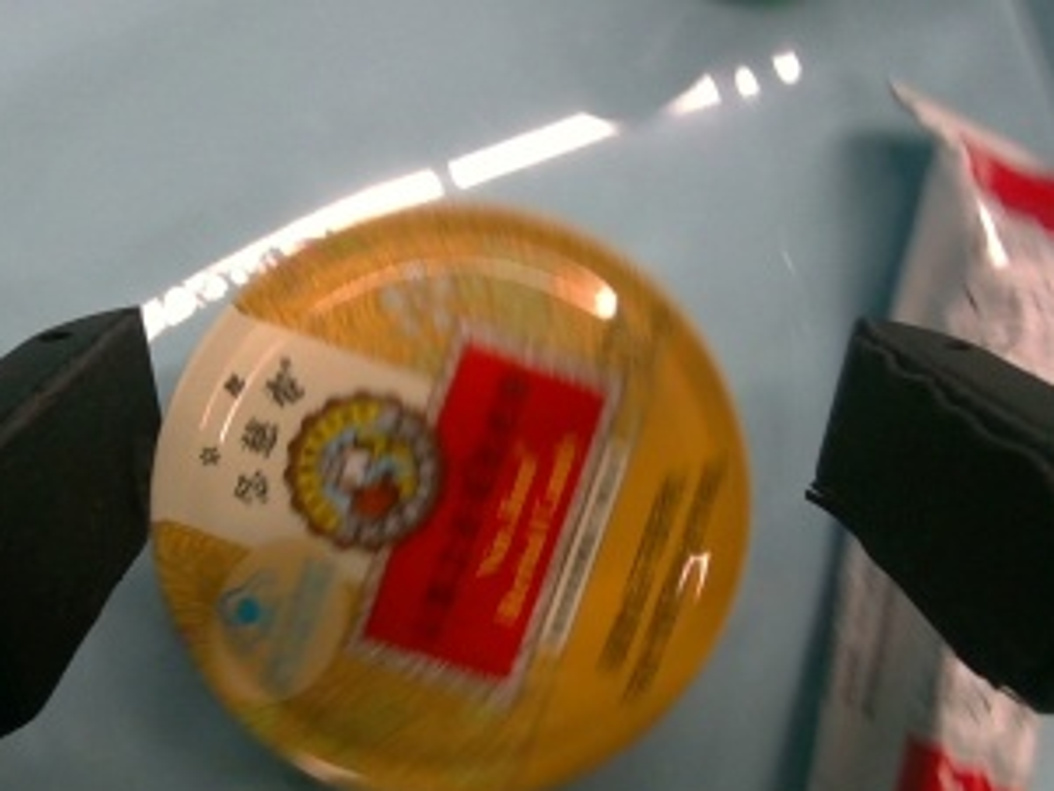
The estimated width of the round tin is 2.5 inches.
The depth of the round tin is 3.2 inches.
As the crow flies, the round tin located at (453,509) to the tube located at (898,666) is 2.7 inches.
